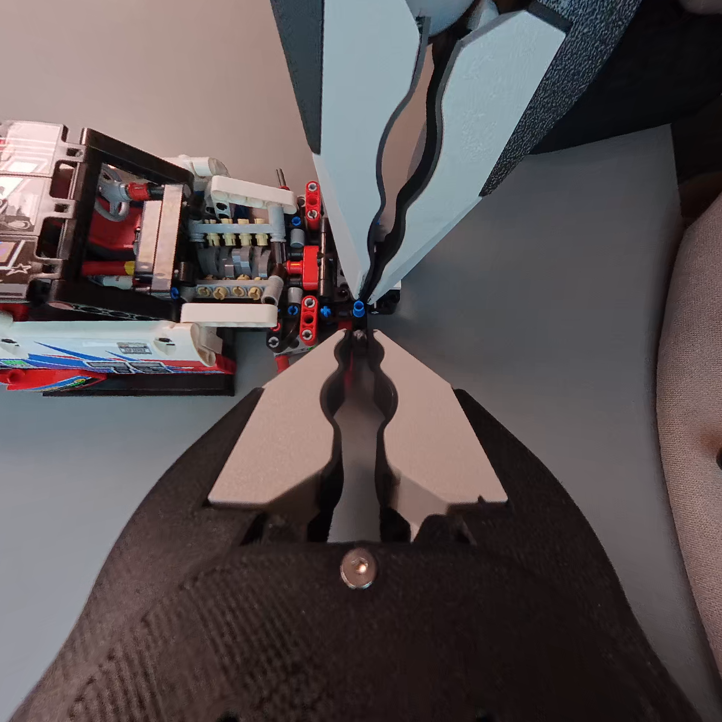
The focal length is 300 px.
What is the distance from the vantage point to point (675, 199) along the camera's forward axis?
0.187 metres

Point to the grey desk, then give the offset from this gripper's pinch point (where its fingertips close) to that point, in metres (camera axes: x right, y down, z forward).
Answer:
(117,469), offset (-0.127, 0.071, 0.006)

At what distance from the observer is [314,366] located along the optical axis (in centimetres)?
10.6

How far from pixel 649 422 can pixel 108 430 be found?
290 mm

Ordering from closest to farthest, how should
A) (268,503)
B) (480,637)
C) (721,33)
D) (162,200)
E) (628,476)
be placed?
1. (480,637)
2. (268,503)
3. (162,200)
4. (628,476)
5. (721,33)

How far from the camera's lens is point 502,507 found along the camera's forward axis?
2.51 inches

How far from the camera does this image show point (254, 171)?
0.631ft

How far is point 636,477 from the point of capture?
0.514 feet

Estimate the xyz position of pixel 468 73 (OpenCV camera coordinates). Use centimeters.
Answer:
(2.9, -7.8, 8.3)

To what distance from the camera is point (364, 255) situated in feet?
0.394

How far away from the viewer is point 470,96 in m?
0.086

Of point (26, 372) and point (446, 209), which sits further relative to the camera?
point (26, 372)

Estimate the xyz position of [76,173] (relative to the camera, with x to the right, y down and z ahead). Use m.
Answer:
(-0.107, -0.070, 0.114)

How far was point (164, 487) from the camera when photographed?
6.6cm

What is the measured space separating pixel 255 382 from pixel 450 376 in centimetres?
10.8

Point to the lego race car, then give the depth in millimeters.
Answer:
(164, 269), 124 millimeters

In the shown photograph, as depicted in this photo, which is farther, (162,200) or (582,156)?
(582,156)

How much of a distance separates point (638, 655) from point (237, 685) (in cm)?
5.7

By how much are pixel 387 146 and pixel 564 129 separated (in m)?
0.107
